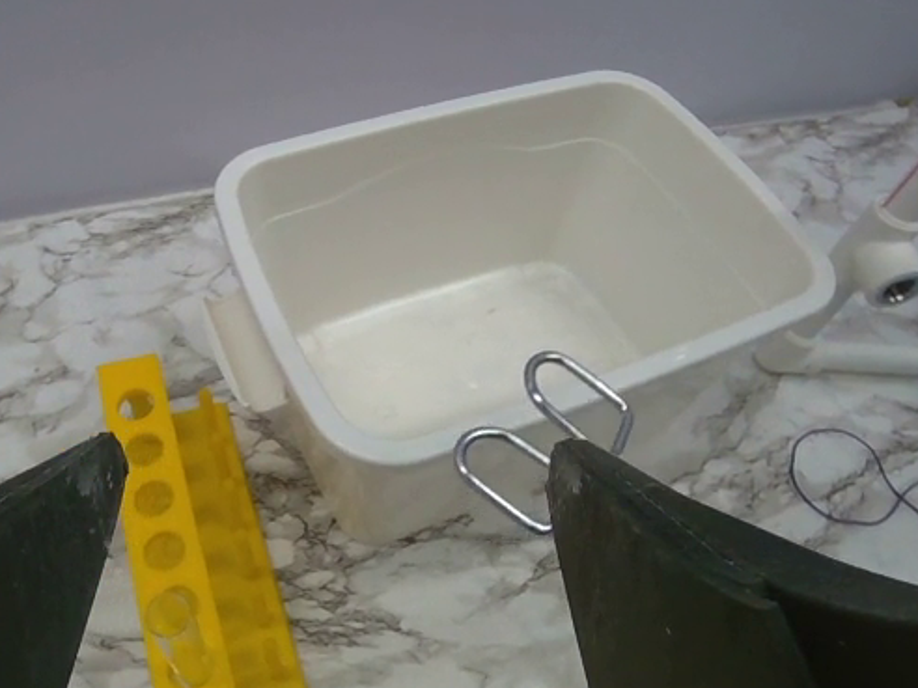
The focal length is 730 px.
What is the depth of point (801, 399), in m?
0.590
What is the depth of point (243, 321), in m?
0.410
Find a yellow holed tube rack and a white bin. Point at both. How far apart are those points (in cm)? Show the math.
Yellow holed tube rack: at (249, 642), depth: about 44.2 cm
White bin: at (428, 247), depth: about 56.1 cm
Difference in the image plane: about 28.5 cm
Depth difference = 56.1 - 44.2 = 11.9 cm
Distance = sqrt(difference in the image plane^2 + depth difference^2) = sqrt(28.5^2 + 11.9^2) = 30.9 cm
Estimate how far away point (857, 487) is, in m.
0.548
